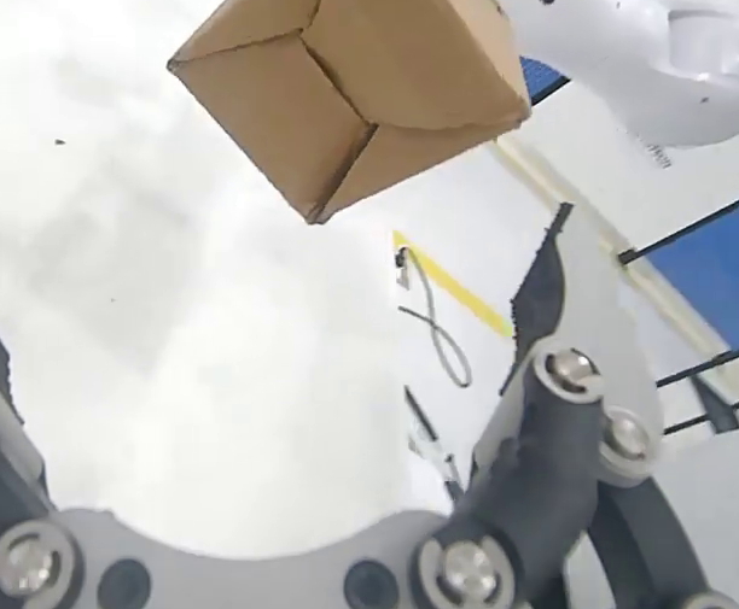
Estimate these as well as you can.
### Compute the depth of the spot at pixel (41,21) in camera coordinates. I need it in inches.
~13.3 inches.

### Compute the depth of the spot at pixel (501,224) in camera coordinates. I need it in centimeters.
~291.0 centimeters.

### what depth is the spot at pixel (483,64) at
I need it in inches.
~6.3 inches.

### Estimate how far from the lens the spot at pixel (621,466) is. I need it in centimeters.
~8.5 centimeters.

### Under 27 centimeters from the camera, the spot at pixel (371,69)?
Yes.

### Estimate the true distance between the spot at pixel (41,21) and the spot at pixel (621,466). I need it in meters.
~0.418 meters.

